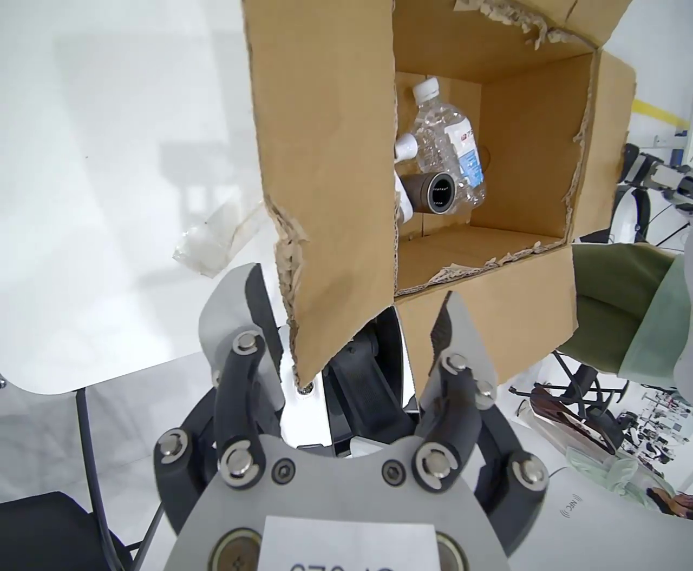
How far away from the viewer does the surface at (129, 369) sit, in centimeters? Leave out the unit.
28.6
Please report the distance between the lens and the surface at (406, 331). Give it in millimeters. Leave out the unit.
226
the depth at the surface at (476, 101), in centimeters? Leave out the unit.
37.0
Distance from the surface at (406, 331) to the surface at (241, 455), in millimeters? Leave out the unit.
188
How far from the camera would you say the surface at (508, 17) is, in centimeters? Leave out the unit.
19.9
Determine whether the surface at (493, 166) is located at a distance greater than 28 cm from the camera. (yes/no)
Yes.
